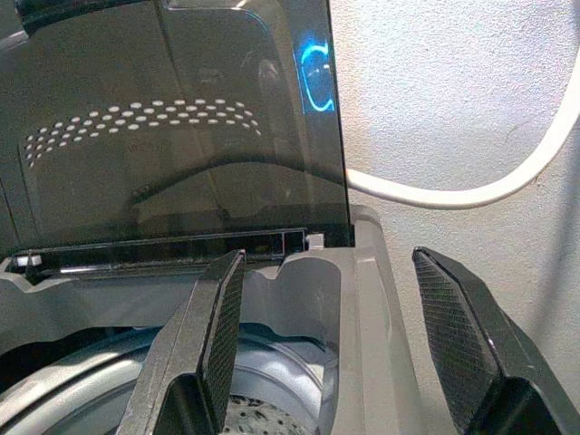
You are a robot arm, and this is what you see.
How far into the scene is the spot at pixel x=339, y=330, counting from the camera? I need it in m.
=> 0.243 m
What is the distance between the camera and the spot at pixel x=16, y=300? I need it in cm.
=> 40.5 cm
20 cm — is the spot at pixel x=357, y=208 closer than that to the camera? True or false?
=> False
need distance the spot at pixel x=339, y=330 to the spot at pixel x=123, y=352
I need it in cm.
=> 34.7 cm
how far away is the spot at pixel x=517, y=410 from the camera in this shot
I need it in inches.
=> 2.6 in
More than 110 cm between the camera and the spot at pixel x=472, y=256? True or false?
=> False
